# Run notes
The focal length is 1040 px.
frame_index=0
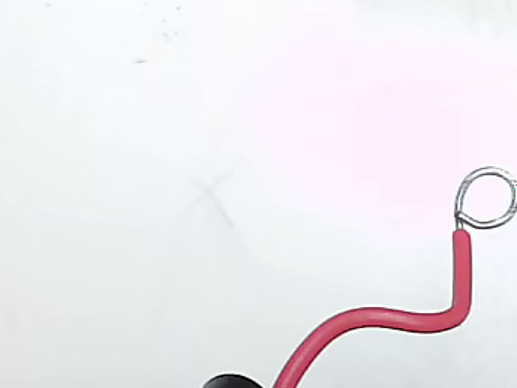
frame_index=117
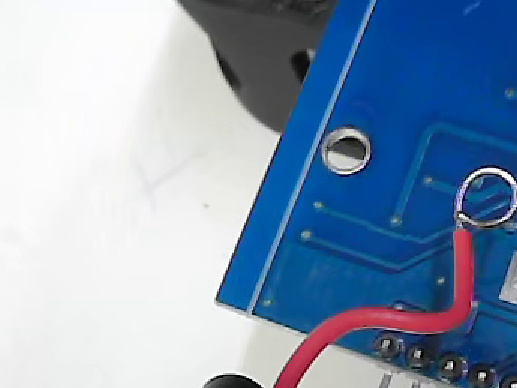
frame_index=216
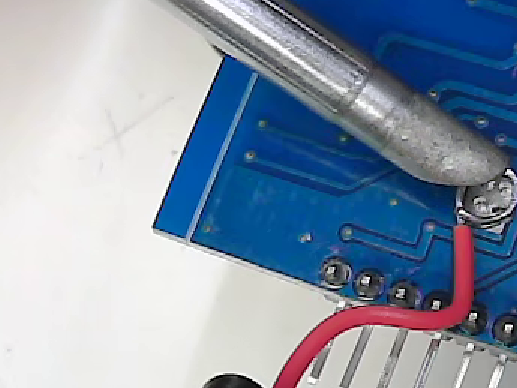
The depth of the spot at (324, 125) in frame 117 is 17.4 cm.
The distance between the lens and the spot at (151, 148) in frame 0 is 25.9 cm.
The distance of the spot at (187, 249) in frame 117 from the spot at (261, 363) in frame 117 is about 3.5 cm.
